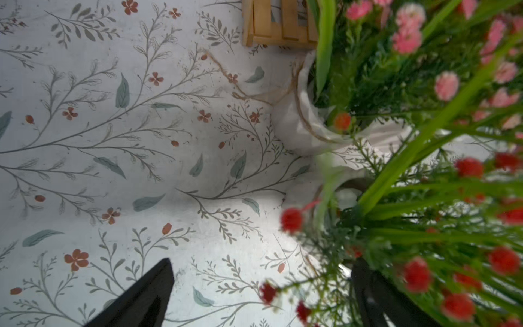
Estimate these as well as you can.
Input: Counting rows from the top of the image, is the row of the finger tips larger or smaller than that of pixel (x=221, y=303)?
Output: Smaller.
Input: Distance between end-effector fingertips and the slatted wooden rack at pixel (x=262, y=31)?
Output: Approximately 8.6 inches.
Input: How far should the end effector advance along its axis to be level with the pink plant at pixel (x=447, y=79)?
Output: Approximately 0.7 inches.
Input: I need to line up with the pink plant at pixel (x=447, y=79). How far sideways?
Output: Right: 3.0 inches.
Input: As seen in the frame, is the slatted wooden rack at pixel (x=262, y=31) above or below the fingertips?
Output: Above.
